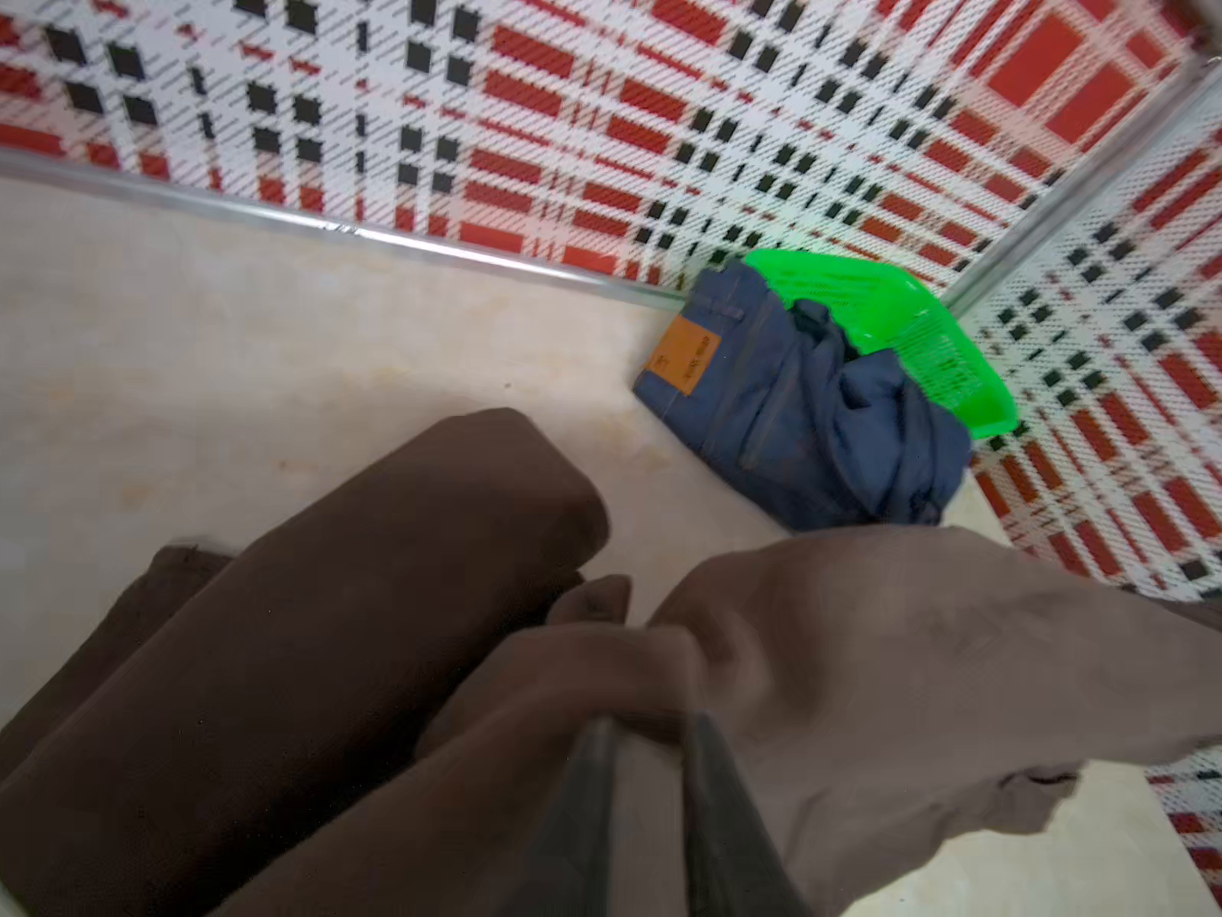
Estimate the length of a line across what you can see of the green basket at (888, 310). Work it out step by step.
True size ≈ 35.2 cm
Edges: (792, 251), (1016, 407)
Size in the image = √((1016 - 792)² + (407 - 251)²) = 273 px
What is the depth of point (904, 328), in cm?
78.0
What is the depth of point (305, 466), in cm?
34.6
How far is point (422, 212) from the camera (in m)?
0.527
